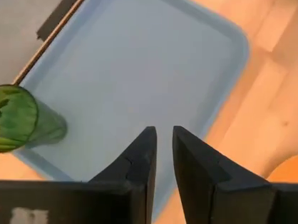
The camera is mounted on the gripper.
**Question:** What left-right shift would put the TCP in line with the green cup near (7, 118), in millimetres?
**Answer:** 202 to the left

**Question:** Along the line the hand is pointing, how far ahead of the fingertips does the green cup near (7, 118) lie, in millimetres?
**Answer:** 201

